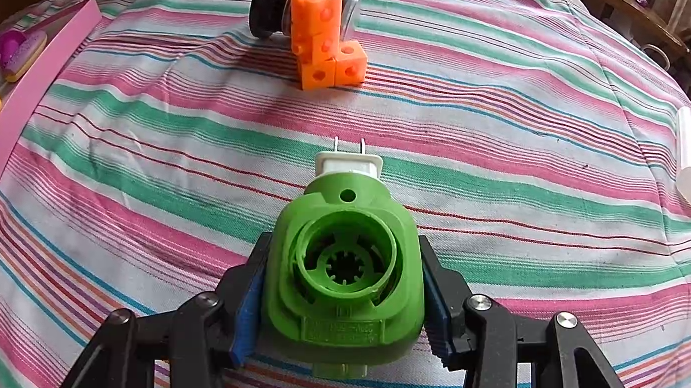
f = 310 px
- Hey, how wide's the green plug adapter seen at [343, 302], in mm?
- 47 millimeters
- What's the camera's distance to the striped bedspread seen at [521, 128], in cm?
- 17.3 centimeters
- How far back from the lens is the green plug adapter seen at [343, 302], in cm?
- 7.4 centimeters
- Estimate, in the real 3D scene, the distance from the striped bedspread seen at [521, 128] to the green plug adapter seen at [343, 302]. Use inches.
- 6.3 inches
